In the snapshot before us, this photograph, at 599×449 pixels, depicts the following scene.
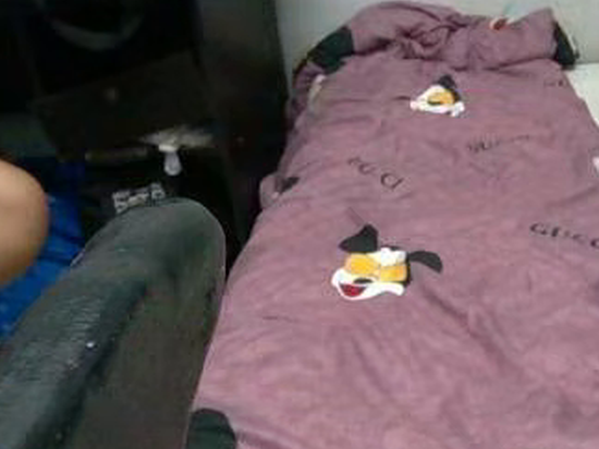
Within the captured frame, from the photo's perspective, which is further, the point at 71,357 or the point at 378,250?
the point at 378,250

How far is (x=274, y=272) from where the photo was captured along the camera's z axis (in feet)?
2.674

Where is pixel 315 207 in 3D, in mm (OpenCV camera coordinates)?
(21, -21, 920)

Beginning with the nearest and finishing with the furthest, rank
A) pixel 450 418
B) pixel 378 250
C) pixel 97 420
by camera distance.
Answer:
pixel 97 420, pixel 450 418, pixel 378 250

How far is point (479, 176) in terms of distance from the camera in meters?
0.921

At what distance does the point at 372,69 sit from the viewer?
4.136 ft

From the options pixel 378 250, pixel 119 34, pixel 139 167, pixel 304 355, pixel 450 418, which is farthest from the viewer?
pixel 139 167

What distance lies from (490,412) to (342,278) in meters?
0.259

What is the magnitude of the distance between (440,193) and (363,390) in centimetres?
35.4

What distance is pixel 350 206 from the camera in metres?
0.912

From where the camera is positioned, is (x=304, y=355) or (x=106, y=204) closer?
(x=304, y=355)

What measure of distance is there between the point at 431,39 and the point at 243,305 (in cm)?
71.9

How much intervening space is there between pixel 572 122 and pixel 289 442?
0.653m

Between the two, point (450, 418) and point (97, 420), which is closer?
point (97, 420)

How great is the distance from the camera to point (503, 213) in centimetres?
83.3

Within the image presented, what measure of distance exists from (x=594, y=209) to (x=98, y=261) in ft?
2.684

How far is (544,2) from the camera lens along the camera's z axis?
4.316 feet

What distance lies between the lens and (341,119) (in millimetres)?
1127

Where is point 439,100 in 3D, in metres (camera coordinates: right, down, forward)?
(0.210, -0.187, 1.116)

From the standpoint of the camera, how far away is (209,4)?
1130 millimetres

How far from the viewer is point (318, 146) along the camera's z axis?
3.504 ft

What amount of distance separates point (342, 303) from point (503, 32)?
74.5cm

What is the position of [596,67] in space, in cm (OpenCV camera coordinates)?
(52.4, -27.9, 127.0)
